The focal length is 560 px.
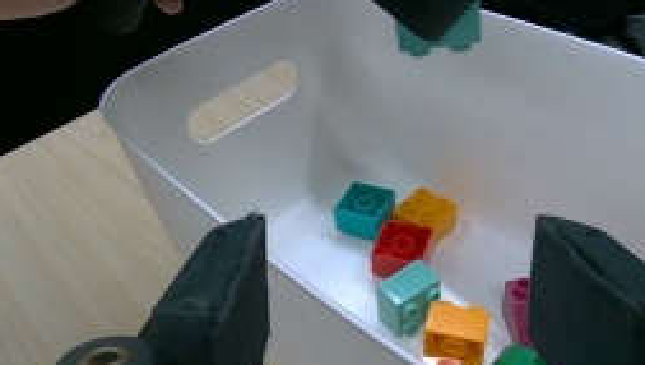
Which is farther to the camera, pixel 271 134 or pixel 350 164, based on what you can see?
pixel 350 164

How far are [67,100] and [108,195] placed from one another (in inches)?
23.34

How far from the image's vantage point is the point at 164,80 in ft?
1.00

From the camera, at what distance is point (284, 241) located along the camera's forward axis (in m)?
0.38

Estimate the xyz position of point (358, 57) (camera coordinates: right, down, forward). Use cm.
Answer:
(2.4, -8.2, 37.0)

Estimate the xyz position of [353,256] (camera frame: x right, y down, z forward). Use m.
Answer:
(0.021, 0.049, 0.365)

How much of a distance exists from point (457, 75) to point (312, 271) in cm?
15.2

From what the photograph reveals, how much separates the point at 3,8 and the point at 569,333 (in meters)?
0.24

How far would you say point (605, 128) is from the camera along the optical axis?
0.27 metres

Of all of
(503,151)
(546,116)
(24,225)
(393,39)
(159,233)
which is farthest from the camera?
(24,225)

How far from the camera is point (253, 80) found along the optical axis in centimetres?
57.2

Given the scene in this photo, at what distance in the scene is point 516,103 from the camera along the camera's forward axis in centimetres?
30.1

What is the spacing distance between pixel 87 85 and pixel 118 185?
59.2 centimetres

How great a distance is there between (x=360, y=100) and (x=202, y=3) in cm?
80.6

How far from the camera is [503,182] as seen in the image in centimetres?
33.6

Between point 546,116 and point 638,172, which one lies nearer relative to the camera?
point 638,172

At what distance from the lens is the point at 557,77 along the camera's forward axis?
27.5 cm

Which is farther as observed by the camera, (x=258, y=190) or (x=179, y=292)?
(x=258, y=190)

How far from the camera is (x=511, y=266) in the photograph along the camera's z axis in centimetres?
33.8

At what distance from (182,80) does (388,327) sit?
182 mm

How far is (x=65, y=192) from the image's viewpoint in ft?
1.55

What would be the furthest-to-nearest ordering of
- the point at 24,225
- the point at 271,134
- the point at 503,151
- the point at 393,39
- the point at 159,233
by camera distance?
1. the point at 24,225
2. the point at 159,233
3. the point at 271,134
4. the point at 393,39
5. the point at 503,151

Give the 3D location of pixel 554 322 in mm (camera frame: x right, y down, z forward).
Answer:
(38, 23, 87)
